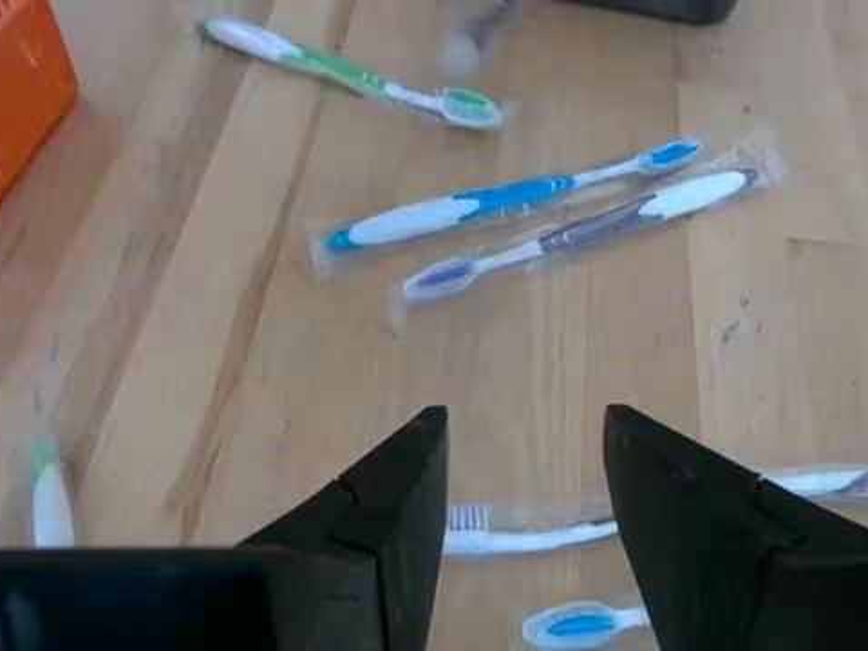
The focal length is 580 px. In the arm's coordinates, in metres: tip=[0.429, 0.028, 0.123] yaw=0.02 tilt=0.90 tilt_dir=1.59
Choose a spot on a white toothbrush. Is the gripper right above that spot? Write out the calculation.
White toothbrush: at (523, 541)
Going straight down, the gripper lands at: (495, 546)
Gap right in the picture ≈ 0.010 m
Gap up in the picture ≈ 0.002 m
Picture right, in the arm's axes = (cos(yaw), sin(yaw)) = (cos(0.02), sin(0.02)) = (1.000, 0.020)
Picture up, in the arm's axes = (-sin(yaw), cos(yaw)) = (-0.020, 1.000)
Move = gap right * picture right + gap up * picture up = 0.010 * (1.000, 0.020) + 0.002 * (-0.020, 1.000) = (0.010, 0.002) m
Target = tip + move = (0.429, 0.028) + (0.010, 0.002) = (0.439, 0.030) m
Length of the move = sqrt(0.010^2 + 0.002^2) = 0.010 m
Lined up (within 0.02 m)? 0.010 < 0.02, so yes
